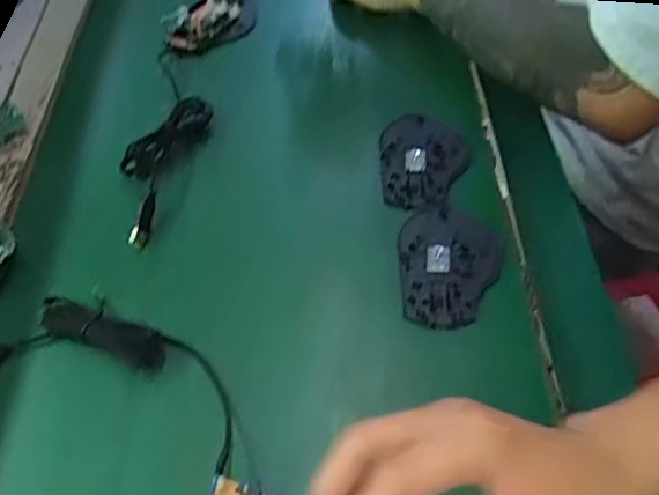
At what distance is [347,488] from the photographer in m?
0.31

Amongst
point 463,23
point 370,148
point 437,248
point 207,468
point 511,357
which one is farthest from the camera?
point 463,23

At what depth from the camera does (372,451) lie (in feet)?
0.99

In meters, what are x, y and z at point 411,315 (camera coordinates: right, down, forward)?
(0.059, 0.049, 0.510)

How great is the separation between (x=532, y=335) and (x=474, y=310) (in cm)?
4.4

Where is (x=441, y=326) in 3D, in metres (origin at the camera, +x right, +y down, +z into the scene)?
(0.079, 0.056, 0.496)

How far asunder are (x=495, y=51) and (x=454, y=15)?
6.1cm

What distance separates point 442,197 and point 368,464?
331mm

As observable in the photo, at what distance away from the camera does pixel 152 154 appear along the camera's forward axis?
0.62m

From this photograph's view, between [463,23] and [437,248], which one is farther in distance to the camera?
[463,23]

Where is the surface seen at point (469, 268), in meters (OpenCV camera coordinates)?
(0.104, 0.016, 0.519)

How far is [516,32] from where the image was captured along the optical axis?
586 mm

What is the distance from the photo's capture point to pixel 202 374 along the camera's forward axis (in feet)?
1.60

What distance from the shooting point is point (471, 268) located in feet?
1.70

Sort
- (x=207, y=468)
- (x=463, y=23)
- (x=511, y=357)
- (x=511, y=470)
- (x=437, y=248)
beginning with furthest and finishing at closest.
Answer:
(x=463, y=23), (x=437, y=248), (x=511, y=357), (x=207, y=468), (x=511, y=470)

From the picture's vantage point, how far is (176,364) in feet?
1.62

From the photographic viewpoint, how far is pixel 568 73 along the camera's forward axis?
55.0 cm

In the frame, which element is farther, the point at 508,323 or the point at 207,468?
the point at 508,323

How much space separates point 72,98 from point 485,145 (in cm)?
41.8

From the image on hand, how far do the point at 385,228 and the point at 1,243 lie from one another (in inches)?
12.33

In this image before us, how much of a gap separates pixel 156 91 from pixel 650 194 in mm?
522

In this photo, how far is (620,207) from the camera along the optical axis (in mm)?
750
